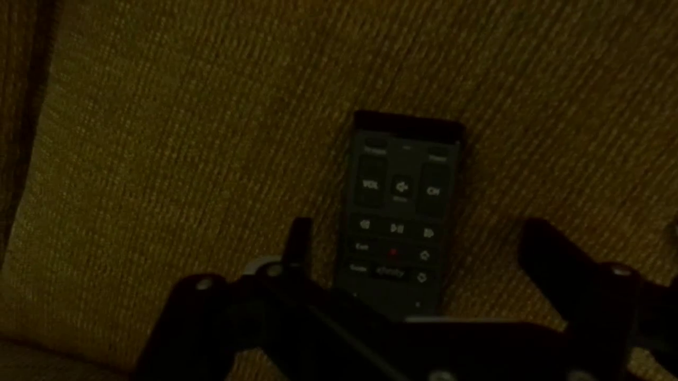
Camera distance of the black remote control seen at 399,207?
Roughly 15.5 centimeters.
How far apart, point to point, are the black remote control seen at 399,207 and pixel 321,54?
Roughly 7.1 centimeters.
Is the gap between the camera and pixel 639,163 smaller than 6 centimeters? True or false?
False.
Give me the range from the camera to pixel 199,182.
Roughly 18.3 centimeters.
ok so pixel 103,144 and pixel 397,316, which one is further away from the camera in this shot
Pixel 103,144.
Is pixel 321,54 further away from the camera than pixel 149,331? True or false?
False.
